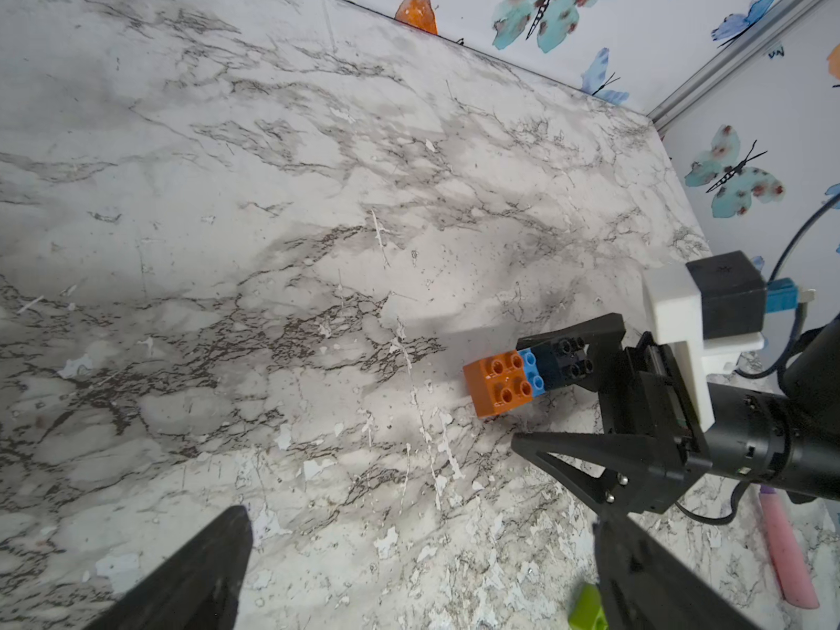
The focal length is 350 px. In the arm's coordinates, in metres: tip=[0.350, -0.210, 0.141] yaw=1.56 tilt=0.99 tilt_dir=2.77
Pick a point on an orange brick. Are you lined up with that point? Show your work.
Orange brick: at (494, 377)
Going straight down, the gripper lands at: (313, 506)
Error right in the picture ≈ 0.093 m
Error up in the picture ≈ 0.069 m
Picture right, in the arm's axes = (cos(yaw), sin(yaw)) = (cos(1.56), sin(1.56)) = (0.011, 1.000)
Picture up, in the arm's axes = (-sin(yaw), cos(yaw)) = (-1.000, 0.011)
Move = error right * picture right + error up * picture up = 0.093 * (0.011, 1.000) + 0.069 * (-1.000, 0.011) = (-0.068, 0.094) m
Goal = tip + move = (0.350, -0.210) + (-0.068, 0.094) = (0.282, -0.116) m
Distance to move = sqrt((-0.068)^2 + 0.094^2) = 0.116 m
Lined up (within 0.02 m)? 0.116 >= 0.02, so no
